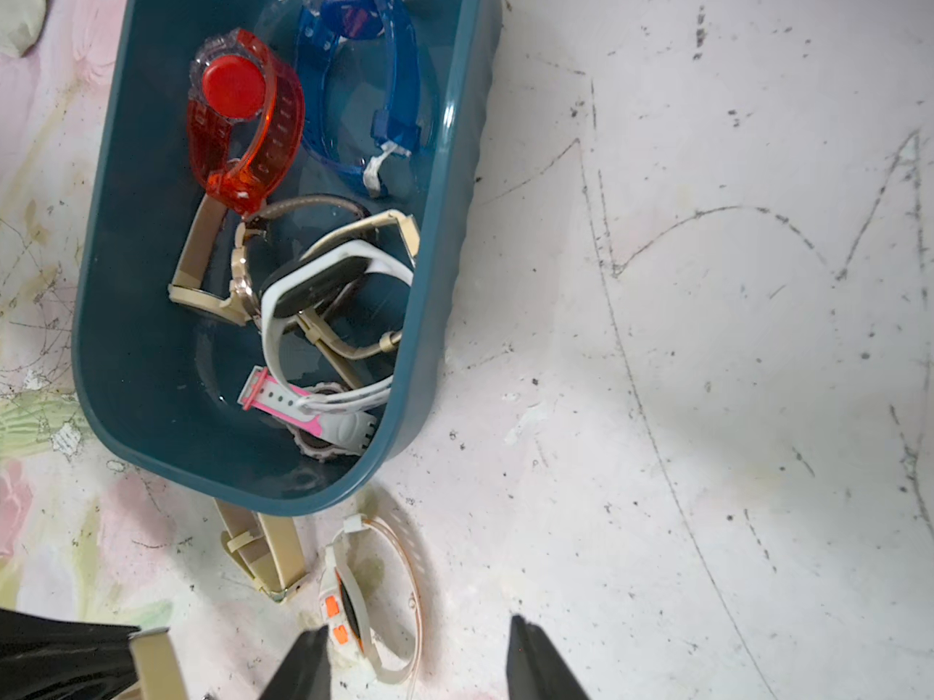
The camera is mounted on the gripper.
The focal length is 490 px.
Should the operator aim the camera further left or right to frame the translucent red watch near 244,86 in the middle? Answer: left
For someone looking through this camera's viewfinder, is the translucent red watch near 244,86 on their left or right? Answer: left
